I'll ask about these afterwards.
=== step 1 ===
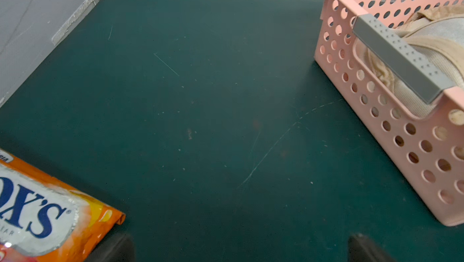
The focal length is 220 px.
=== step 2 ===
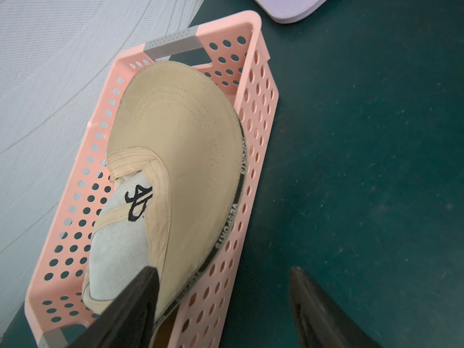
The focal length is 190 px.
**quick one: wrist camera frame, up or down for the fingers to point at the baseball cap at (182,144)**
up

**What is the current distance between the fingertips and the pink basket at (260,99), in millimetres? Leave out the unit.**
128

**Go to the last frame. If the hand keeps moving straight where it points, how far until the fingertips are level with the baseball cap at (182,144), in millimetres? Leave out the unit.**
75

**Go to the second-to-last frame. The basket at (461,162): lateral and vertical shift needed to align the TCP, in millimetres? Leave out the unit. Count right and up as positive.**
[131, 9]

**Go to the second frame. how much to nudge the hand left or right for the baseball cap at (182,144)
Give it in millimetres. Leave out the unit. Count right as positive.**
-30

